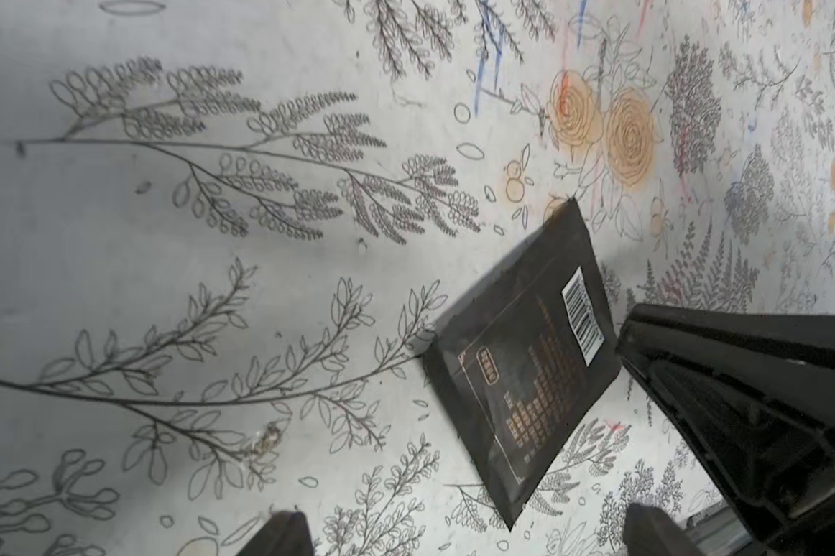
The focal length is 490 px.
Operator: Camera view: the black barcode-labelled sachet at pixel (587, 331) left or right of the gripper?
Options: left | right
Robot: right
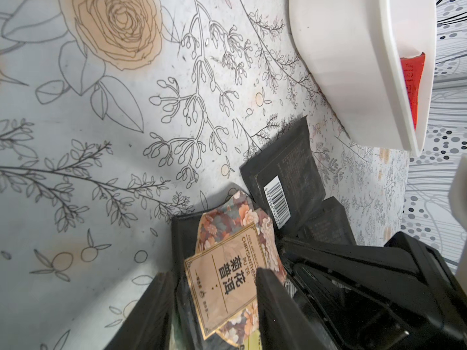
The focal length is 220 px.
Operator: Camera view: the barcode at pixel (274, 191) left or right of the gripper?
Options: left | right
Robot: right
